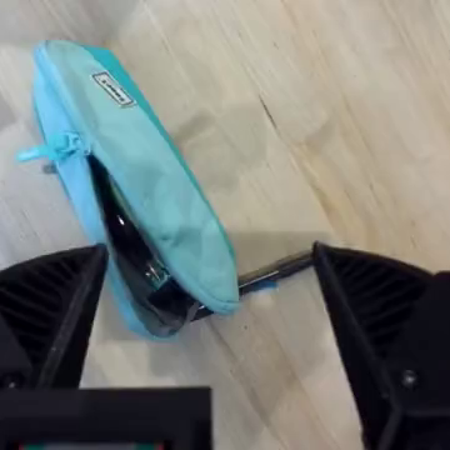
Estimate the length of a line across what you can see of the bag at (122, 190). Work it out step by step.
Physical size: about 21.3 cm
Opposite edges: (35, 57), (199, 308)
Size in the image = sqrt((199 - 35)^2 + (308 - 57)^2) = 300 px
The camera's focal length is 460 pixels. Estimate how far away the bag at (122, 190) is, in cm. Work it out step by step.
Depth = focal length * physical size / size in the image = 460 * 21.3 / 300 = 32.7 cm
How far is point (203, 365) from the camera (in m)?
0.389
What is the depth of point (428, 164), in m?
0.404
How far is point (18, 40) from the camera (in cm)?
37.2
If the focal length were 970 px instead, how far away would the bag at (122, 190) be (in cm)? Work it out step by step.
Depth = focal length * physical size / size in the image = 970 * 21.3 / 300 = 68.9 cm
